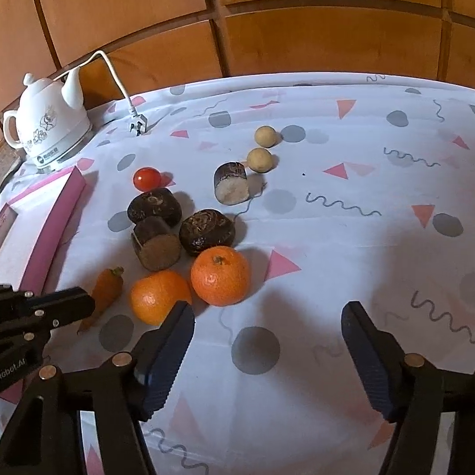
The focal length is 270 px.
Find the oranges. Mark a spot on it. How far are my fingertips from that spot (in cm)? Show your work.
Where the fingertips would meet: at (269, 306), depth ~ 12.9 cm
Oranges: at (220, 274), depth ~ 16.1 cm
Forward = object depth - fingertip depth = 16.1 - 12.9 = 3.2 cm
Right of the fingertips ~ -2.9 cm
Down from the fingertips ~ -1.0 cm
Straight-line distance = sqrt(forward**2 + right**2 + down**2) = sqrt(3.2**2 + (-2.9)**2 + (-1.0)**2) = 4.4 cm
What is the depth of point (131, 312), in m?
0.180
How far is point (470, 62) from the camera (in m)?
0.315
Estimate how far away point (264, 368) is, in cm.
14.8
